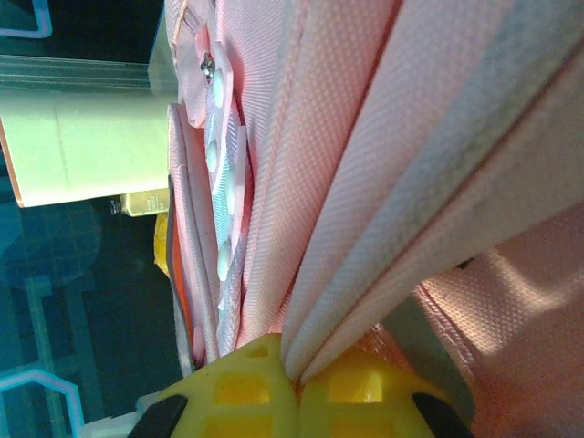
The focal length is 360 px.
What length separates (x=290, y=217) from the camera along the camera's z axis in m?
0.08

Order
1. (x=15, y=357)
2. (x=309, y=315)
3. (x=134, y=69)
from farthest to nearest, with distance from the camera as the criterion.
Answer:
(x=134, y=69) → (x=15, y=357) → (x=309, y=315)

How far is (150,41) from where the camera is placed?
0.64m

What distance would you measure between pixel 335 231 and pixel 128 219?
67.9 cm

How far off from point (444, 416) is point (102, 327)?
2.252 ft

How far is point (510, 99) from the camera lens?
0.04 meters

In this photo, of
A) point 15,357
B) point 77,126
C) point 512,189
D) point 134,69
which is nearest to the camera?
point 512,189

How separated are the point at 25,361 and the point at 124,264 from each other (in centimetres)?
20.8

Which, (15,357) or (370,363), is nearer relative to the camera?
(370,363)

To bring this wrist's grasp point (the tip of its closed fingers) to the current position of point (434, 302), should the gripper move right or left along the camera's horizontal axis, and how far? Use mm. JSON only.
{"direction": "right", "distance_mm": 29}

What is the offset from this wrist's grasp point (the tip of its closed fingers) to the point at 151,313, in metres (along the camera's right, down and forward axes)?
(-0.266, 0.134, 0.568)

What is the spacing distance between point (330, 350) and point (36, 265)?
68.0cm

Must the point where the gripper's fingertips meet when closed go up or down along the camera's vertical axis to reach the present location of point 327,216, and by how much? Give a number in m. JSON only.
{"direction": "up", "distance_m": 0.036}

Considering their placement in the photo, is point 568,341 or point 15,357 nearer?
point 568,341

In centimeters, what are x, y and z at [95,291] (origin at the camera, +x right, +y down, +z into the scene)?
(-34.8, 12.1, 62.3)

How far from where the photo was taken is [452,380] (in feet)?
0.27

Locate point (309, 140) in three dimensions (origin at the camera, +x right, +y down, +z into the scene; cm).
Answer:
(0.3, -1.5, 6.7)

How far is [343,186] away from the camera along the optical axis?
6.0 cm

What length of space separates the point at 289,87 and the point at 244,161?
55mm

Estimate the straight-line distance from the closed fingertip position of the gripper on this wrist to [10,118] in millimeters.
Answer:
417

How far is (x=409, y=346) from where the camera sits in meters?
0.09

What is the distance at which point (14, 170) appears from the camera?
0.38 metres

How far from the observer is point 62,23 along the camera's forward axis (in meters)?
0.55

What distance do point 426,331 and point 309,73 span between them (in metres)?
0.06

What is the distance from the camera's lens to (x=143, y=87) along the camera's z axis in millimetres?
685

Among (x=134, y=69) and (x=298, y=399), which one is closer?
(x=298, y=399)

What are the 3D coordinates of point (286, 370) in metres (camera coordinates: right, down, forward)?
(-0.001, 0.030, 0.071)
